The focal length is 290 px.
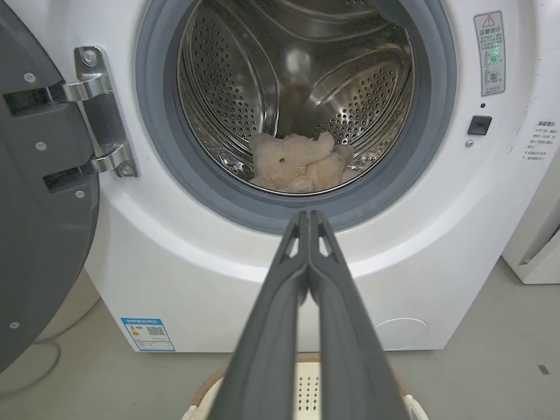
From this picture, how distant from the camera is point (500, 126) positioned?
29.4cm

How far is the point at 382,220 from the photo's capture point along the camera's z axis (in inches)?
15.26

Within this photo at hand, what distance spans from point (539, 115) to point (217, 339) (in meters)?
0.582

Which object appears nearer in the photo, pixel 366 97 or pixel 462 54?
pixel 462 54

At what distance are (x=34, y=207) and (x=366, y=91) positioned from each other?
63.6 cm

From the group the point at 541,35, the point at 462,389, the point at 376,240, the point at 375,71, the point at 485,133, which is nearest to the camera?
the point at 541,35

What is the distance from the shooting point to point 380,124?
0.689 m

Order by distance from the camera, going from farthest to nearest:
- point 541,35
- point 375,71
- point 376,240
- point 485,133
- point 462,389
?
point 375,71 → point 462,389 → point 376,240 → point 485,133 → point 541,35

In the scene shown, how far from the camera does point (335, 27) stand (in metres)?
0.576

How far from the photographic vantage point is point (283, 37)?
1.963 feet

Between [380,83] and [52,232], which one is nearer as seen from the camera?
[52,232]

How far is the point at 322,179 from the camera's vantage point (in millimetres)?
573

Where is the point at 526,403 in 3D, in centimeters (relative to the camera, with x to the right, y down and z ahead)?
(46.0, 36.8, 47.7)

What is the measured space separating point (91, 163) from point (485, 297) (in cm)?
84.4

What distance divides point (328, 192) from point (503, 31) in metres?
0.296

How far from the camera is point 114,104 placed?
31.3 centimetres

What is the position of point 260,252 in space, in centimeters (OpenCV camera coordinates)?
(-2.9, 6.4, 43.4)

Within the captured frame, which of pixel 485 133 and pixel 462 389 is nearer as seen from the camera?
pixel 485 133

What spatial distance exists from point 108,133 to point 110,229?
129mm

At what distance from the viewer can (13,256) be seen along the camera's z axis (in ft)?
0.956

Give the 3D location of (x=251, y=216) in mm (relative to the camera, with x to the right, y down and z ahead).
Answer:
(-39, 9, 396)

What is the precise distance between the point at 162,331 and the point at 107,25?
0.464 meters

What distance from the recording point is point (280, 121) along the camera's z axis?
2.324 ft
